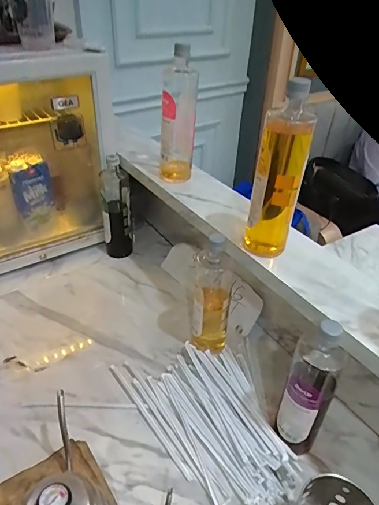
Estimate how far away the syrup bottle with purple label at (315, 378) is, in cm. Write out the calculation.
Edge pixels: (334, 320), (290, 449)
Actual size ≈ 20.2 cm
Size in pixels = √((334 − 290)² + (449 − 320)²) = 136 px
Focal length ≈ 390 px
Depth = focal length × actual size / size in pixels = 390 × 20.2 / 136 = 57.9 cm
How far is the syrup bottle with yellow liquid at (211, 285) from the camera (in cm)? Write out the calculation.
Edge pixels: (216, 232), (208, 350)
Actual size ≈ 22.6 cm
Size in pixels = √((216 − 208)² + (350 − 232)²) = 118 px
Depth = focal length × actual size / size in pixels = 390 × 22.6 / 118 = 74.7 cm
